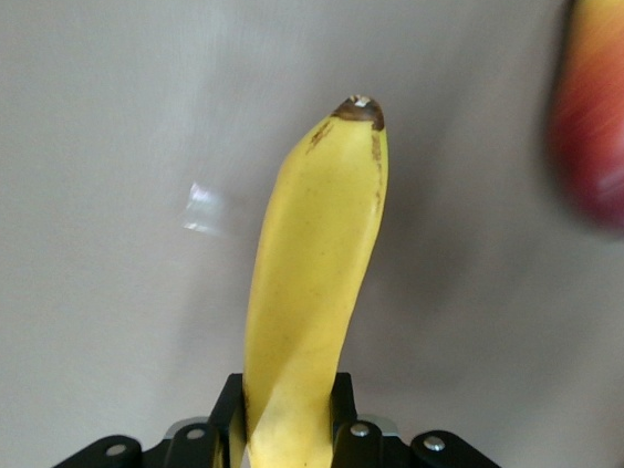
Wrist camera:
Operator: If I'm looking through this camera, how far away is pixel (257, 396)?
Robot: 5.6 inches
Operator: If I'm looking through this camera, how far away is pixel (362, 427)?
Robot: 4.6 inches
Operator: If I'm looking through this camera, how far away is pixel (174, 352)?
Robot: 9.7 inches
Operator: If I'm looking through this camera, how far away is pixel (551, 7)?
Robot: 7.9 inches
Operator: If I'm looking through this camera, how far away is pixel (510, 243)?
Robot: 9.4 inches
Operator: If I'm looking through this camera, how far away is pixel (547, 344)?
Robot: 10.2 inches
